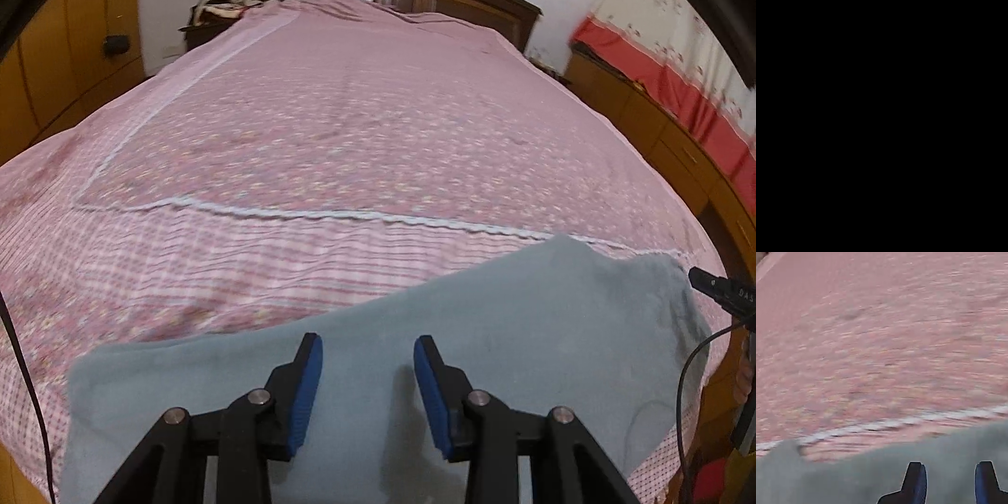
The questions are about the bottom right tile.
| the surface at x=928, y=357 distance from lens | 26.7cm |
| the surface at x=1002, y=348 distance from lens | 23.5cm |
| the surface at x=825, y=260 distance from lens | 61.9cm |
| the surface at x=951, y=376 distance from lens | 23.9cm |
